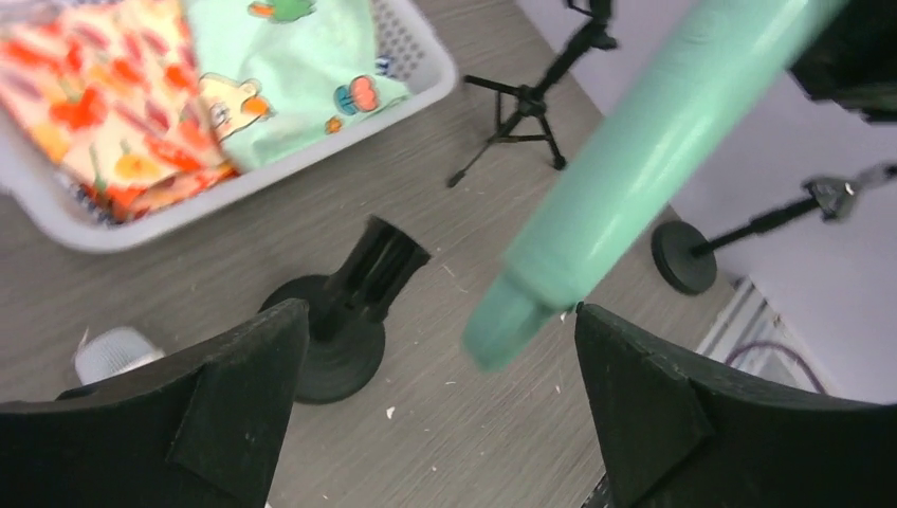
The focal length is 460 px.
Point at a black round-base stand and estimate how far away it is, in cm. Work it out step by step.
Location: (687, 269)
Edge pixels: (667, 223), (700, 294)
Size in the image = sqrt((700 - 667)^2 + (294 - 223)^2) = 78 px
Real size: about 10.5 cm
Depth = focal length * real size / size in the image = 460 * 10.5 / 78 = 61.9 cm
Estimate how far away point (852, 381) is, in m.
0.646
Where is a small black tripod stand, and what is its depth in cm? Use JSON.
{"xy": [592, 37], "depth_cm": 40.9}
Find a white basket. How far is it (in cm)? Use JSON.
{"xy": [424, 68], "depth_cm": 44.9}
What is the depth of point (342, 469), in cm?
37.3
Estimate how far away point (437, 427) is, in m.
0.417
